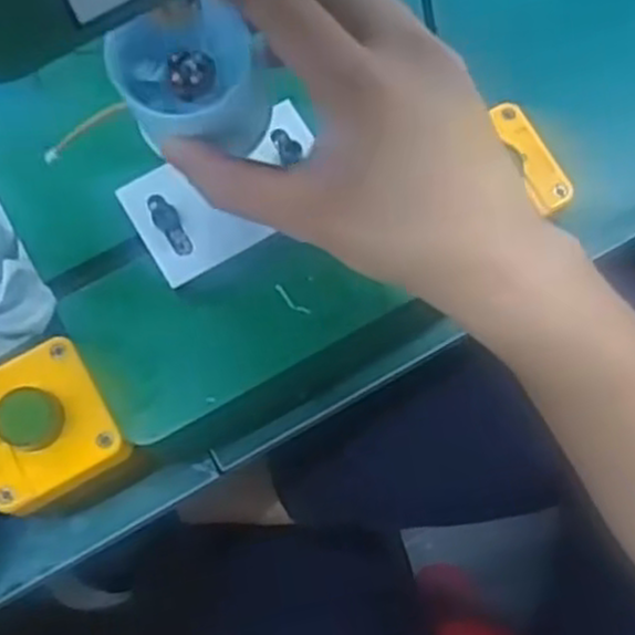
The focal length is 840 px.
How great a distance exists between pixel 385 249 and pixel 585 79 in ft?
1.01

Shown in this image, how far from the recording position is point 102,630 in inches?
46.83

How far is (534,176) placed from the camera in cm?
43.9

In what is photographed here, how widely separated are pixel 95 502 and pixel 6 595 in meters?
0.06

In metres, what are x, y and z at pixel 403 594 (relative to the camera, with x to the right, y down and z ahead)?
(0.065, 0.207, 0.608)

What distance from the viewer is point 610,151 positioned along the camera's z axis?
525 millimetres

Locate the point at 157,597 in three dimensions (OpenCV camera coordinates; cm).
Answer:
(-22.6, 40.5, 120.9)

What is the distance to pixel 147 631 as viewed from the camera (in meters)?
1.20

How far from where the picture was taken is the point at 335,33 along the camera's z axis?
0.29 metres

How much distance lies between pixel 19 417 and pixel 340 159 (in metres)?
0.21

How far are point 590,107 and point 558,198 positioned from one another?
0.14 meters

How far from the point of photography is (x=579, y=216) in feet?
1.66

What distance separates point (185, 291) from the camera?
1.370ft

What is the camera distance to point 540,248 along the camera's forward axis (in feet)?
1.03

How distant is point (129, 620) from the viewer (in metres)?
1.20

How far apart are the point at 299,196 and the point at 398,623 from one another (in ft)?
1.29

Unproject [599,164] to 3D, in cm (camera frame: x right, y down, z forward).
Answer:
(18.0, -9.6, 52.5)

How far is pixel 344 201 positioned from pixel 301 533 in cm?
35.6
